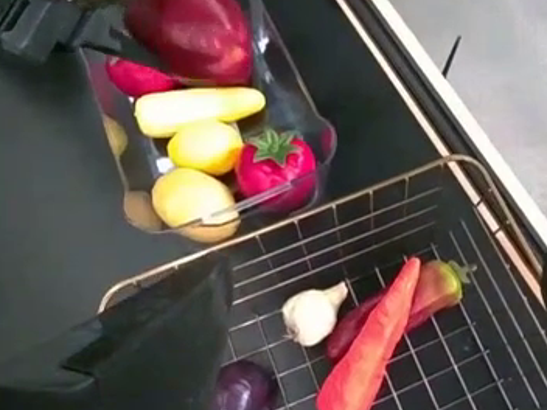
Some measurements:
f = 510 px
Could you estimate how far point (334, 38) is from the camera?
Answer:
55 cm.
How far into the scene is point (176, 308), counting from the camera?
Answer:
8 cm.
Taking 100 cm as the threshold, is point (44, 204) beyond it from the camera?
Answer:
No.
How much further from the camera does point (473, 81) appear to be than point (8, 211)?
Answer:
95 cm.
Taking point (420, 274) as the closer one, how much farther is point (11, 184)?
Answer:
13 cm.
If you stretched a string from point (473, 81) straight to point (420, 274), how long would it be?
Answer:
126 cm.
